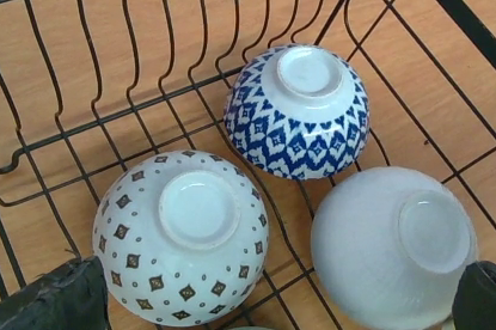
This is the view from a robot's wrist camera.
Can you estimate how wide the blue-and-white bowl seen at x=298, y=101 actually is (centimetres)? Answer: 10.7
